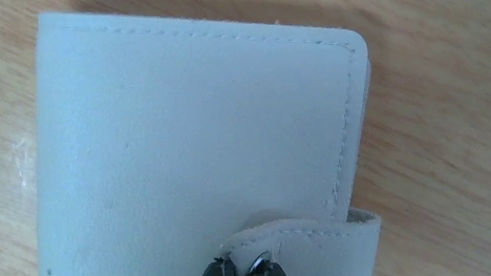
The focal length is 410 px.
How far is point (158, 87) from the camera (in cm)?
9.1
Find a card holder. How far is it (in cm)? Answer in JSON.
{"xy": [183, 153], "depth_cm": 9.4}
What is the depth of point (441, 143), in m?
0.108
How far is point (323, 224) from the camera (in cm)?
9.6
